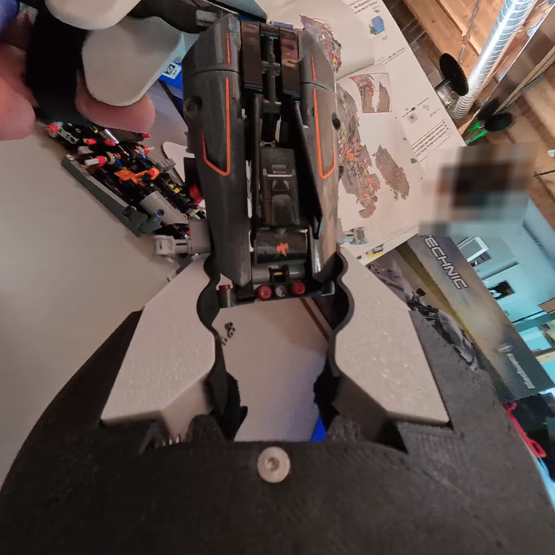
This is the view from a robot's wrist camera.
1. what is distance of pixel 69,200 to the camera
26.1 cm.
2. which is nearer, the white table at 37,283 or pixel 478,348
The white table at 37,283.
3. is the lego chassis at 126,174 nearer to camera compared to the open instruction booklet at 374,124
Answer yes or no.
Yes.
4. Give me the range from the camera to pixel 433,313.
48.5 cm.
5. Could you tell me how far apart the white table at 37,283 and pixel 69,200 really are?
9.7 cm.
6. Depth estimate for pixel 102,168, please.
29.3 cm.
